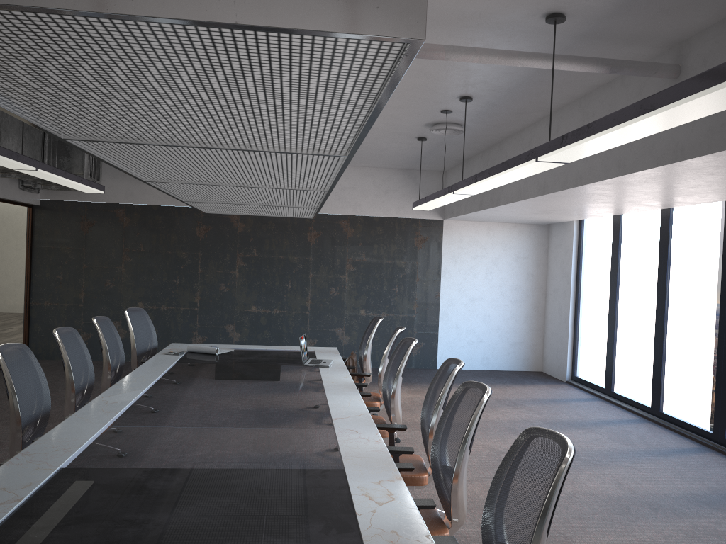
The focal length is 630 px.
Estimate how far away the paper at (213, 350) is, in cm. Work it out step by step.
Endpoints: (187, 347), (232, 351)
Physical size ≈ 49.0 cm
Size in the image = √((232 - 187)² + (351 - 347)²) = 45 px
Distance = focal length × physical size / size in the image = 630 × 49.0 / 45 = 686.0 cm
